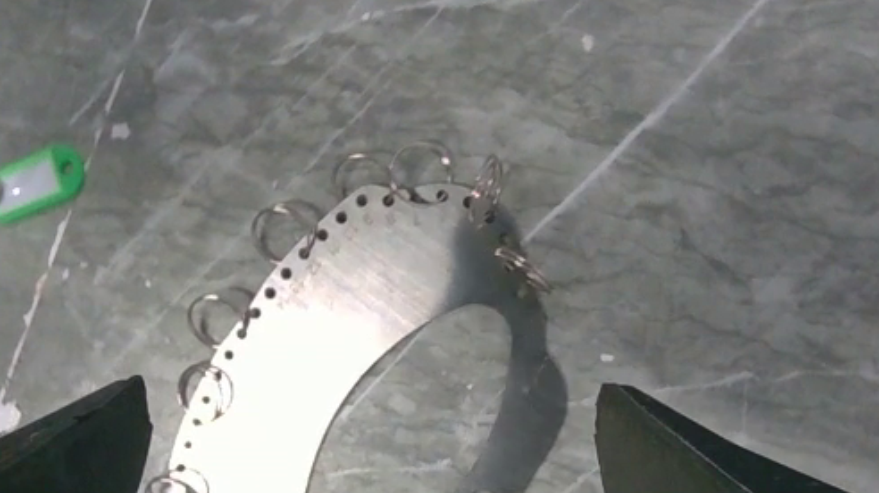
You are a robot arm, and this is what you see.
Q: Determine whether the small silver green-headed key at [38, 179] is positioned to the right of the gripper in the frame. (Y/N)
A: N
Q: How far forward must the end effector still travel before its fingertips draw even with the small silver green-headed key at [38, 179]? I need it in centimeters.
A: 15.1 centimeters
